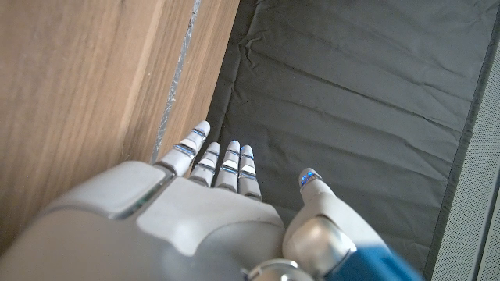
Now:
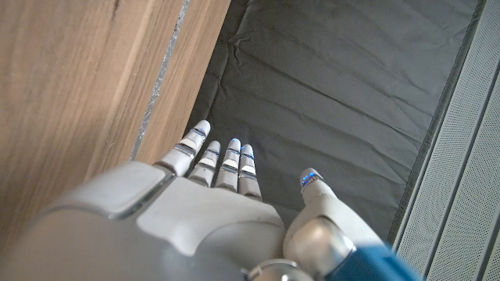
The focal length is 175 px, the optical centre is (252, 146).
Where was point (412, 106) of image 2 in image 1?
[445, 92]
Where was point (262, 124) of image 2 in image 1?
[281, 126]
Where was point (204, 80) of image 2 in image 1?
[217, 85]
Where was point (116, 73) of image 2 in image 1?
[129, 71]
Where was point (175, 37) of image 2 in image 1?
[189, 34]
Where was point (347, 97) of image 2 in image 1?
[371, 89]
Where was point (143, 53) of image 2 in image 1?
[157, 49]
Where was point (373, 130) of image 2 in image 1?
[404, 123]
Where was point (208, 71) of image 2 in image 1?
[221, 75]
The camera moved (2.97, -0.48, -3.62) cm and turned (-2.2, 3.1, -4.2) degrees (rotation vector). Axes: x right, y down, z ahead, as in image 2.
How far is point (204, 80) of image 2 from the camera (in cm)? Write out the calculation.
Match in image 1: (217, 85)
Lens distortion: small
Without the rotation = (217, 85) rotated by (2.2, -3.1, 4.2) degrees = (211, 74)
Disparity in x = 211 − 204 = 7 px, too small to triangulate
Estimated depth ≈ 52.9 cm
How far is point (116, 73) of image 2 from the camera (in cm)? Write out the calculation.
Match in image 1: (129, 71)
Lens distortion: small, but non-square pixels can throw off triangulation
Estimated depth ≈ 18.5 cm
